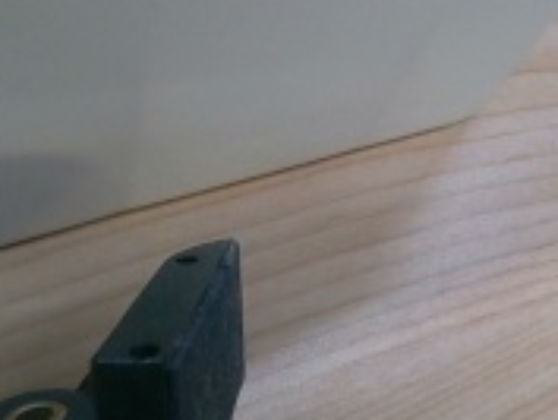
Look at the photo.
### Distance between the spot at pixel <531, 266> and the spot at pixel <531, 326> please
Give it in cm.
Roughly 1.7cm

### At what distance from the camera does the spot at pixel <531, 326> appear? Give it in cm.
Roughly 15.7cm

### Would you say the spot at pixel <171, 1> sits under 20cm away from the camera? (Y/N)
Y

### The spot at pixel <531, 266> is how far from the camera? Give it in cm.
Roughly 16.6cm

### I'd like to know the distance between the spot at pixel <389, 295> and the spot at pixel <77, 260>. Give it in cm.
Roughly 6.7cm

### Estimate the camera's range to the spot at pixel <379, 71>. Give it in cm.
Roughly 13.6cm

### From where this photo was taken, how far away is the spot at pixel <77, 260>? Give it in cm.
Roughly 14.0cm

